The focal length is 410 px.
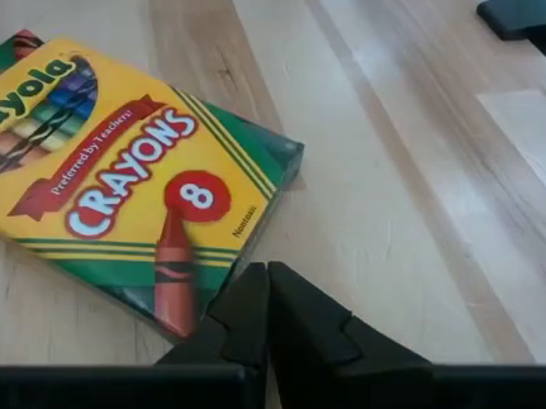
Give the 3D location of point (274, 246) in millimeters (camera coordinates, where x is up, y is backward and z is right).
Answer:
(-12, -115, 0)

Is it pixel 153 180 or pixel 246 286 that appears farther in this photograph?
pixel 153 180

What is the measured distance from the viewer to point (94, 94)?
0.417 ft

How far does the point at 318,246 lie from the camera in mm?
118

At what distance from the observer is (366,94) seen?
0.157 meters

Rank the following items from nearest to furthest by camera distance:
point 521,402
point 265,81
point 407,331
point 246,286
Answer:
point 521,402 < point 246,286 < point 407,331 < point 265,81

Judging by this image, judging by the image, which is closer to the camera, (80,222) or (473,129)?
(80,222)

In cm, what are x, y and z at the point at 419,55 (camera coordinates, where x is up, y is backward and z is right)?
(6.1, -17.5, 6.0)

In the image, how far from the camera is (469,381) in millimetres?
36

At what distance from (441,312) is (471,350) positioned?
0.012 m

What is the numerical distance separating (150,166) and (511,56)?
0.532ft

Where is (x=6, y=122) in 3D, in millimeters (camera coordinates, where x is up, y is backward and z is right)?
(25, -114, -79)

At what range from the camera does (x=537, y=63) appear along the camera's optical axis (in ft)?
0.611

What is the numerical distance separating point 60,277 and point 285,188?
6.8 centimetres

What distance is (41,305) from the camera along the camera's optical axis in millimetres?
93

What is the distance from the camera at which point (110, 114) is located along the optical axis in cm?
12.4

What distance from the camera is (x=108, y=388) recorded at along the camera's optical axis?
3.3 cm

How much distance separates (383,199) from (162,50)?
9.5 centimetres

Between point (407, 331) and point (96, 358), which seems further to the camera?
point (407, 331)

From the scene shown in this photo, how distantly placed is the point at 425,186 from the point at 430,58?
6.7 cm

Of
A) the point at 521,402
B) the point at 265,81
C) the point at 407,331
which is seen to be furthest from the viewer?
the point at 265,81

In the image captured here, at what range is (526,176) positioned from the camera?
0.149 m

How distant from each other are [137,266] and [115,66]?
0.075 meters
